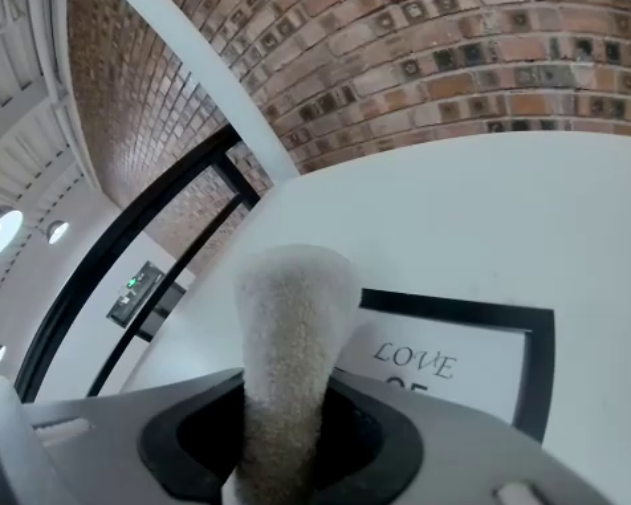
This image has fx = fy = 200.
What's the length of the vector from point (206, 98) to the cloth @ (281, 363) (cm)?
97.6
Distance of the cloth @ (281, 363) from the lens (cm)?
7.4
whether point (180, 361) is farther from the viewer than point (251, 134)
No.
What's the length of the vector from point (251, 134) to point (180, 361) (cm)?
57.9
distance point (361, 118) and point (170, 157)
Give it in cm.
121.1
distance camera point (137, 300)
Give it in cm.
331.8
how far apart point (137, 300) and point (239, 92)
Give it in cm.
493.2
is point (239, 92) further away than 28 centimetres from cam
Yes.
